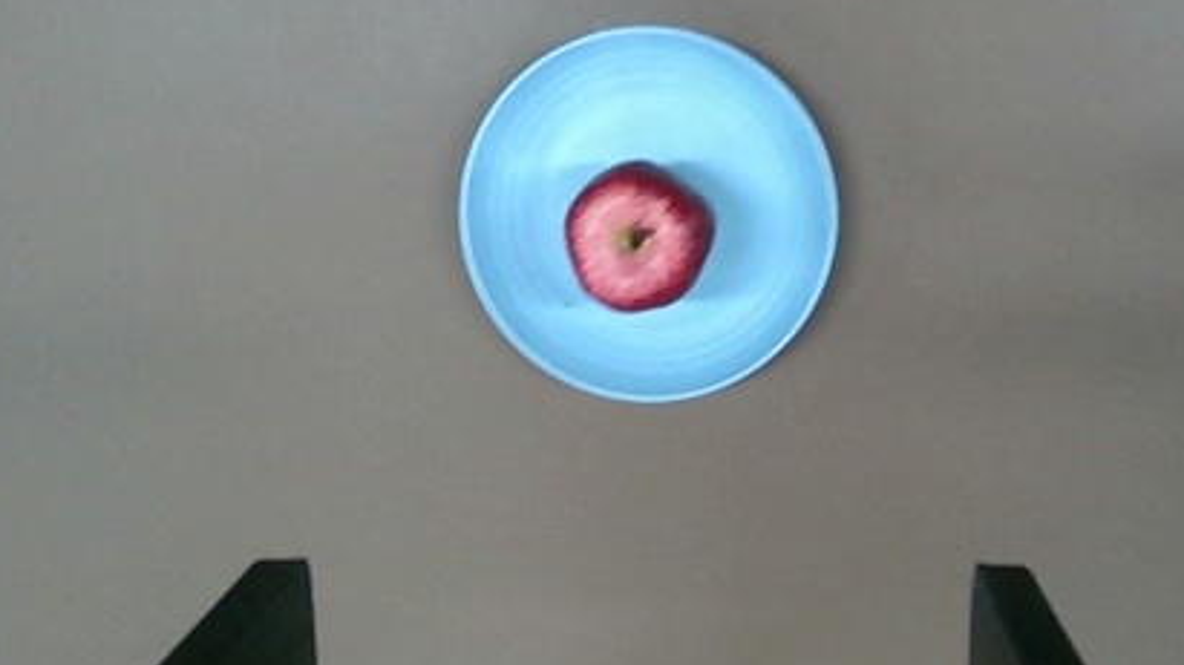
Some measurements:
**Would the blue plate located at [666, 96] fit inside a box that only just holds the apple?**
no

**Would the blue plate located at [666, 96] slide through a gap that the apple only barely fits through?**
no

